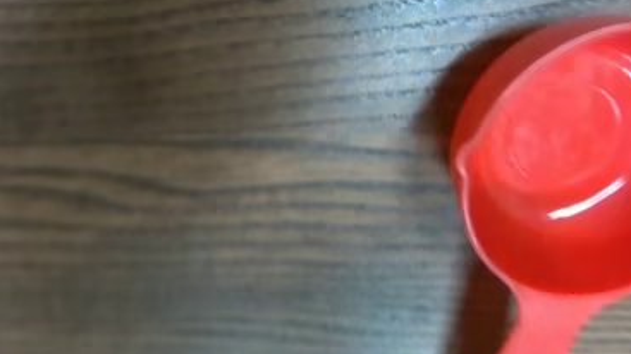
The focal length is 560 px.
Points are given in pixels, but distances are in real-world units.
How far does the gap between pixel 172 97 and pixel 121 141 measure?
1.8 centimetres

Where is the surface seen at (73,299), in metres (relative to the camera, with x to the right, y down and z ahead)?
(-0.069, 0.035, 0.158)

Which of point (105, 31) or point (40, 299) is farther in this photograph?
point (40, 299)

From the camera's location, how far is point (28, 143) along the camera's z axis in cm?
14.5

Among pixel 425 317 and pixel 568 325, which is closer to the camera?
pixel 568 325

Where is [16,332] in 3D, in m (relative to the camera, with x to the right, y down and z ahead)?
(-0.087, 0.045, 0.161)

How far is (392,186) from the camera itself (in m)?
0.15

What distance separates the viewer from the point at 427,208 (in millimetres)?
151

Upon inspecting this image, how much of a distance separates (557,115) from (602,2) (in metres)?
0.03

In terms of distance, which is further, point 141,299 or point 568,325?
point 141,299

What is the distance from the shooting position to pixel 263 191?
14.9cm

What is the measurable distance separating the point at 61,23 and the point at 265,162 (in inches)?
2.32

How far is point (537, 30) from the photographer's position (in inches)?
5.42

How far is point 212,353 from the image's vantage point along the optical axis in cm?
16.3

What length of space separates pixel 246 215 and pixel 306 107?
0.109 feet

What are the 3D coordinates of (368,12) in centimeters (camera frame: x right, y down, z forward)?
(1.3, -3.9, 13.7)

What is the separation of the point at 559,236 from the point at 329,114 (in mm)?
67

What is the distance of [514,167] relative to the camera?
140 mm

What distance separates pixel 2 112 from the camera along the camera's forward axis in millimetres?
143

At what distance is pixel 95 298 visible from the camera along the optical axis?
15.8 centimetres

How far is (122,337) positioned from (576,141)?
0.446 feet
